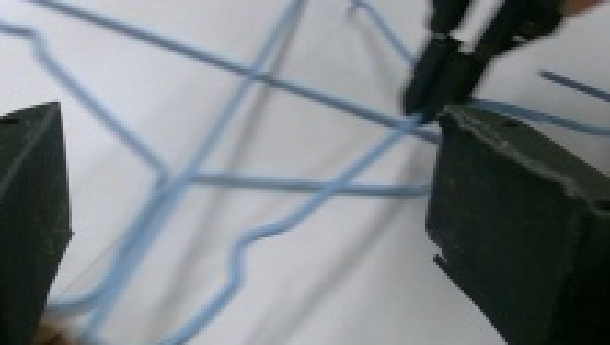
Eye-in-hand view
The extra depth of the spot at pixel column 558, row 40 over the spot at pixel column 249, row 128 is 12.7 cm.
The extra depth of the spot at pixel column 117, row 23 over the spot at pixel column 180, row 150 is 6.5 cm.
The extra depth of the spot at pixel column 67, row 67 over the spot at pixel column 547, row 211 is 26.1 cm.
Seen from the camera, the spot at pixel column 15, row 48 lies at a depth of 35.6 cm.
